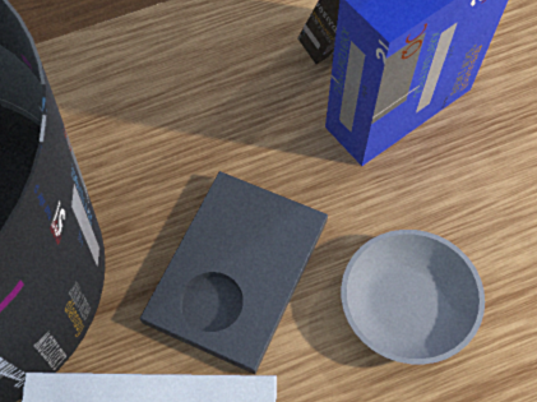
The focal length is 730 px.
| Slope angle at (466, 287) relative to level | 49° |
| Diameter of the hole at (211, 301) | 36mm |
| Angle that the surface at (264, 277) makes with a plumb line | 90° |
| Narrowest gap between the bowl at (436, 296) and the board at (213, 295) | 24mm |
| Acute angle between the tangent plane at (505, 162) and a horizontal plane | 0° |
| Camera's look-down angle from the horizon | 63° |
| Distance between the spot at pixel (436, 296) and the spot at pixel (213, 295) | 128mm |
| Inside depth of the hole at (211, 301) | 8mm |
